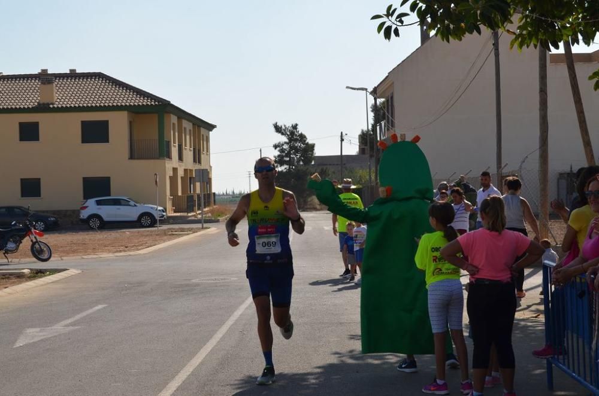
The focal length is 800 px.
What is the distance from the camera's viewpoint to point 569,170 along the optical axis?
39.1m

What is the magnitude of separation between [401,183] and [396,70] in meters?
38.7

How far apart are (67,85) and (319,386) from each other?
45.1m

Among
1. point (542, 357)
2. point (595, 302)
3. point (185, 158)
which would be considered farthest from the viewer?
point (185, 158)

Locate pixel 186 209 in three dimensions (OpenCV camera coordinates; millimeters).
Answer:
(-7106, 735, 50344)

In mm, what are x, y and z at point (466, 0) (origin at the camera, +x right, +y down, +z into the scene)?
(1900, -2247, 9078)

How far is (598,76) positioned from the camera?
1168 cm

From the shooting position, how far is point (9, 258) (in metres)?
22.4

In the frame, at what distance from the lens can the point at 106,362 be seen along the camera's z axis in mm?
7762

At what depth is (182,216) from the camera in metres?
45.9

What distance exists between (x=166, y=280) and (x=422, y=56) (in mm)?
30242

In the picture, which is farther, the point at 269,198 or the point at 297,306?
the point at 297,306

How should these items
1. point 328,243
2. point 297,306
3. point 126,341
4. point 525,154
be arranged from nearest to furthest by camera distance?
point 126,341
point 297,306
point 328,243
point 525,154

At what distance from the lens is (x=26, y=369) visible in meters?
7.58

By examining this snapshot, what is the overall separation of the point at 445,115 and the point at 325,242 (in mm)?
18434

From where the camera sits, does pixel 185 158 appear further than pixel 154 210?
Yes

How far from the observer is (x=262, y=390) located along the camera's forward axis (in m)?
6.56

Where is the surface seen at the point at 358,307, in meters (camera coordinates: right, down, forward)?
(0.82, 1.53, 11.16)

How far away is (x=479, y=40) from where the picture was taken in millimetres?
40719

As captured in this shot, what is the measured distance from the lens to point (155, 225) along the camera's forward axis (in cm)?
4056

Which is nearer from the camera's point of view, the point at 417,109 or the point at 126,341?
the point at 126,341

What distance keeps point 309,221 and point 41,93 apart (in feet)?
57.1

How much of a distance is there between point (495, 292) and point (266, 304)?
82.6 inches
